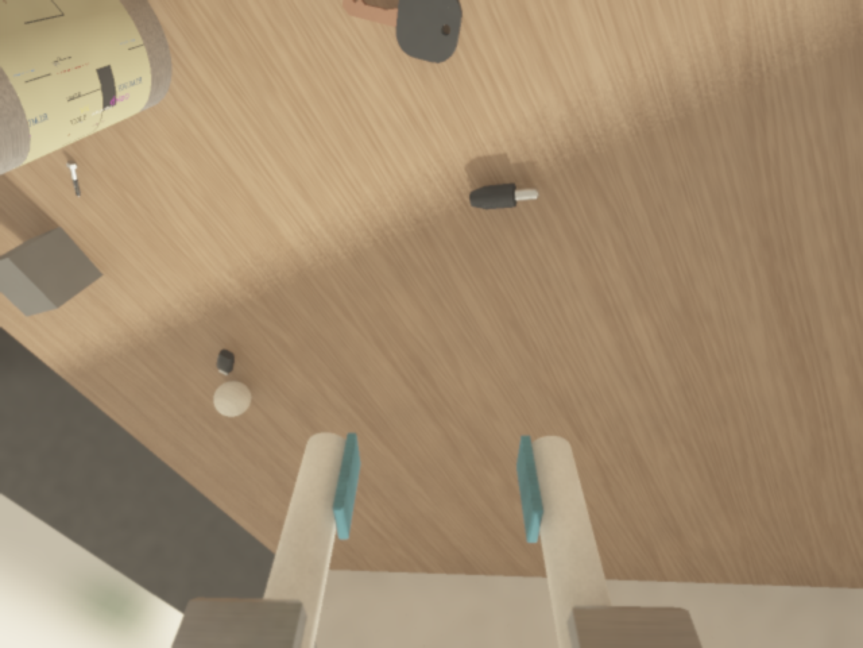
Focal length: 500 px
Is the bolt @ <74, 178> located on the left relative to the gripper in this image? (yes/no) Yes
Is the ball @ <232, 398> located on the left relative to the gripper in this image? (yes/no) Yes
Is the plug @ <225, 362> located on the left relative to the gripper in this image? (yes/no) Yes
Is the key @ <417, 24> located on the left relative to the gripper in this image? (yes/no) Yes
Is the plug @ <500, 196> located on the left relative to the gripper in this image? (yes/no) No
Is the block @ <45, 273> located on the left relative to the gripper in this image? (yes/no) Yes
